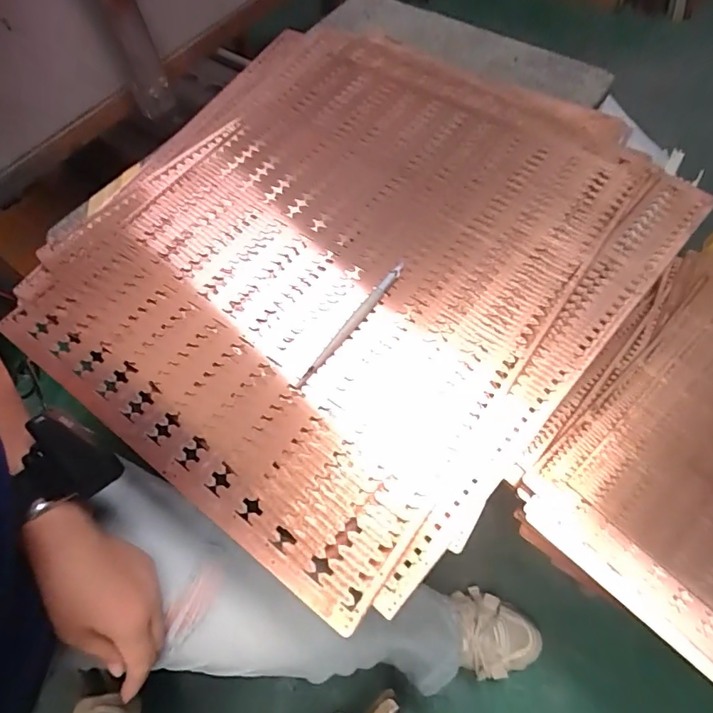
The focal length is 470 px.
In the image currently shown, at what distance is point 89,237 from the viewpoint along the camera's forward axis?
470mm

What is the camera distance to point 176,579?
400mm

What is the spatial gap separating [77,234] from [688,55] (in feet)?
4.213

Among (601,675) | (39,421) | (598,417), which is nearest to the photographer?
(39,421)

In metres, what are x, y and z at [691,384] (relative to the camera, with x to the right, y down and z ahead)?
(0.448, 0.038, 0.631)

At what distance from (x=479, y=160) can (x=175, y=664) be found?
562 mm

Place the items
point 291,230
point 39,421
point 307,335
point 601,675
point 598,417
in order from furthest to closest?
point 601,675, point 598,417, point 291,230, point 307,335, point 39,421

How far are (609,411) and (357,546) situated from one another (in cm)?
44.8

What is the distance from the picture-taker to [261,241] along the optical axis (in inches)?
18.00

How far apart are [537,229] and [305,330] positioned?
240 mm

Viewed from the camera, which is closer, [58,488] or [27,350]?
[58,488]

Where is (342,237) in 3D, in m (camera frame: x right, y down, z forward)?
(-0.014, -0.116, 0.457)

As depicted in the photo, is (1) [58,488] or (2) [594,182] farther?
(2) [594,182]

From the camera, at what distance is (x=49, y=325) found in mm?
423

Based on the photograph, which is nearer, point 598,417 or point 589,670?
point 598,417

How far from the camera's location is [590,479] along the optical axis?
58.5 centimetres

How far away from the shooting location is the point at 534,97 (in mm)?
554

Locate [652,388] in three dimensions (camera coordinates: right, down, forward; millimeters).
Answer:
(397, 42, 631)

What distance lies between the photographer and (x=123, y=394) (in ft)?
1.282

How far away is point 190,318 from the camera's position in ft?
1.383

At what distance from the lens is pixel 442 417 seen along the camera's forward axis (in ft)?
1.199

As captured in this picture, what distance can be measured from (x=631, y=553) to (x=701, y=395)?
0.238m

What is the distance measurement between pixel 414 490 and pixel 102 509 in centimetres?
28.1
